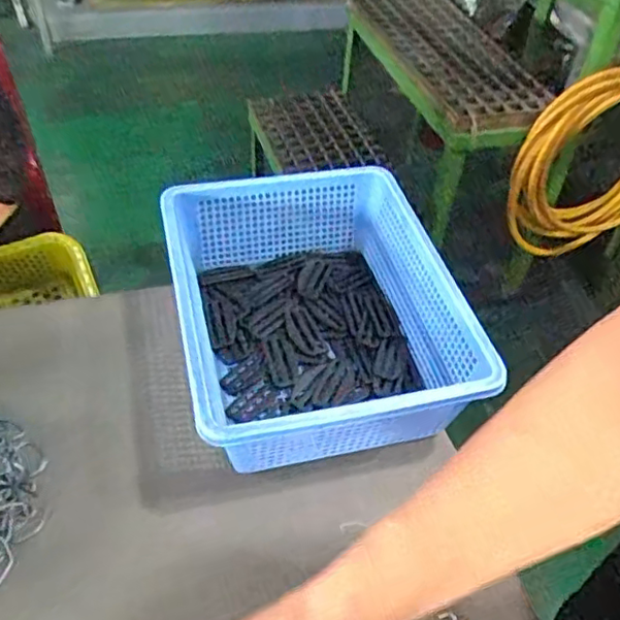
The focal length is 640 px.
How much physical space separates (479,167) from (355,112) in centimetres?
50.6

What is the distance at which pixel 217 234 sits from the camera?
678mm

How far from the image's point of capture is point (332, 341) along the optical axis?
63.5cm

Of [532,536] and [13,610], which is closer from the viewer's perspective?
[532,536]

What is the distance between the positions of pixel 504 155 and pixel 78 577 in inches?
46.29

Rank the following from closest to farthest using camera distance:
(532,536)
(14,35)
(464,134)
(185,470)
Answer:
(532,536)
(185,470)
(464,134)
(14,35)

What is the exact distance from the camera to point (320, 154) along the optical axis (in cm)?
175.9

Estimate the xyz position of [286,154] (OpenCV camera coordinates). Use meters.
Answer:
(-0.065, -0.426, 1.756)

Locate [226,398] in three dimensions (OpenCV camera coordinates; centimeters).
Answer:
(-7.6, 8.1, 58.6)

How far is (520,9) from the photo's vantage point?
2.28m

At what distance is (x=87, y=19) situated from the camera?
8.248 ft

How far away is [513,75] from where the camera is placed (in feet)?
4.64

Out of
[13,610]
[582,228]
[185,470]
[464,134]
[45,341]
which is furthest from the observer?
[582,228]

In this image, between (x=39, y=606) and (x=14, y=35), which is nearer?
(x=39, y=606)

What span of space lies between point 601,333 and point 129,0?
2453mm

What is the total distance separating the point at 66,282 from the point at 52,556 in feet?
1.40

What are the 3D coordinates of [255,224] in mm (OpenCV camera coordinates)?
(-59, -92, 688)

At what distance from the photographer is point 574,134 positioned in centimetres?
125.2

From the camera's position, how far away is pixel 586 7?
1.85 meters

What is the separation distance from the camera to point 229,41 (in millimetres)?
2556

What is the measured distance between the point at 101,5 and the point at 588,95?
1.88 meters

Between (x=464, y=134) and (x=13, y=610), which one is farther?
(x=464, y=134)

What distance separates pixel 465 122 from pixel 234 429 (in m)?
1.00
